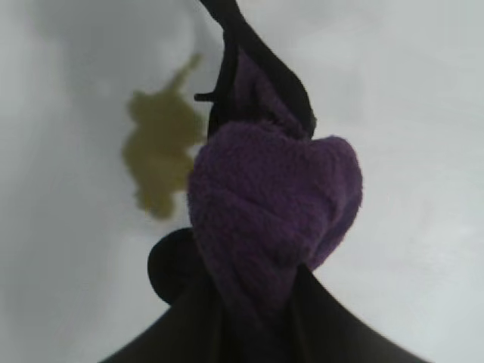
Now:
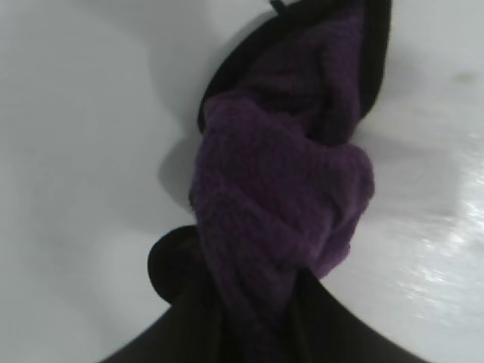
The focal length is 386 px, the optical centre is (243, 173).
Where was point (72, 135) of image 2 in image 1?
out of view
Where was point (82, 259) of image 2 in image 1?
out of view
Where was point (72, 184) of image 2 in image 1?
out of view
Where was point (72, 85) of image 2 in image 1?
out of view
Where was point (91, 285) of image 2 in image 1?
out of view
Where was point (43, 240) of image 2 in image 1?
out of view
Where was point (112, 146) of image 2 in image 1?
out of view
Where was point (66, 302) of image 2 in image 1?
out of view
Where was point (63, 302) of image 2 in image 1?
out of view
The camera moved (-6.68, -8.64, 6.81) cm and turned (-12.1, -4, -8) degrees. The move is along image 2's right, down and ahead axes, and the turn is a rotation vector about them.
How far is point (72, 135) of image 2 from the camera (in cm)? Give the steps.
Match in image 1: out of view, so can't triangulate
Depth by eye ≈ 14.9 cm
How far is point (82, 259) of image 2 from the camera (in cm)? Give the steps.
Match in image 1: out of view, so can't triangulate
Depth by eye ≈ 16.7 cm
